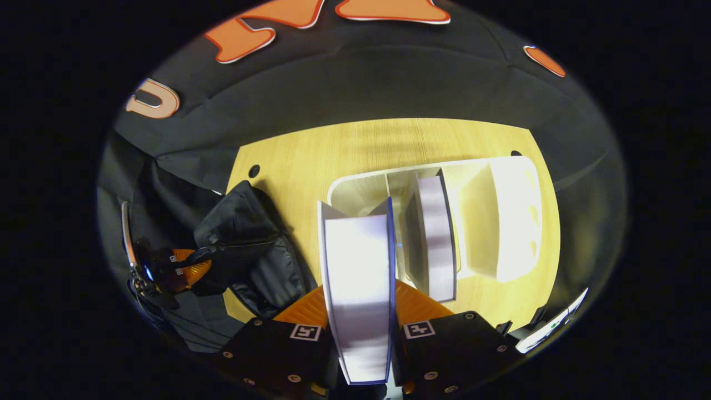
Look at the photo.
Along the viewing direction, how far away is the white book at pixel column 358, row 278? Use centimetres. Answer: 9.0cm
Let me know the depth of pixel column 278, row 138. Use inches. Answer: 21.0in
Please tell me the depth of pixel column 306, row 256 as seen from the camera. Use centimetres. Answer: 42.9cm
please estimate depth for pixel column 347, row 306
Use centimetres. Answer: 8.5cm
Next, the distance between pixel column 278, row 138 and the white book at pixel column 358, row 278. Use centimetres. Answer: 60.1cm
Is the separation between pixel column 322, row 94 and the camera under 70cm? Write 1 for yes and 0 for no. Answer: 1
